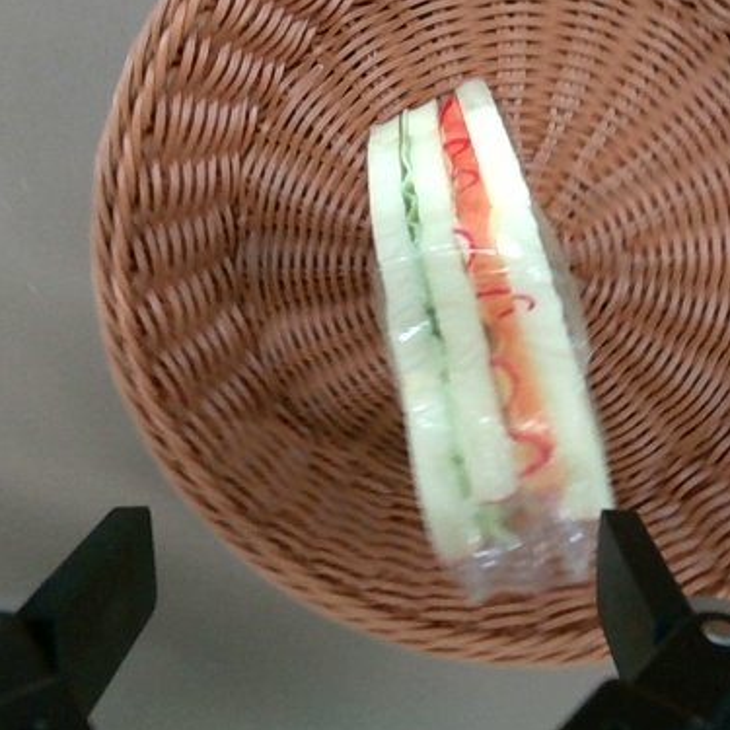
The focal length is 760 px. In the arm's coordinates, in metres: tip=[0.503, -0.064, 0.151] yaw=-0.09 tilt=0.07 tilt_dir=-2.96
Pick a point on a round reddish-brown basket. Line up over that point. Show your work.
Round reddish-brown basket: at (725, 74)
Where the gripper would land: (400, 453)
Offset right in the picture ≈ 0.108 m
Offset up in the picture ≈ 0.103 m
Picture right, in the arm's axes = (cos(yaw), sin(yaw)) = (cos(-0.09), sin(-0.09)) = (0.996, -0.090)
Picture up, in the arm's axes = (-sin(yaw), cos(yaw)) = (0.090, 0.996)
Move = offset right × picture right + offset up × picture up = 0.108 × (0.996, -0.090) + 0.103 × (0.090, 0.996) = (0.117, 0.093) m
Target = tip + move = (0.503, -0.064) + (0.117, 0.093) = (0.620, 0.029) m
Distance to move = √(0.117² + 0.093²) = 0.149 m
Lined up to begin with (within 0.02 m)? 0.149 ≥ 0.02, so no
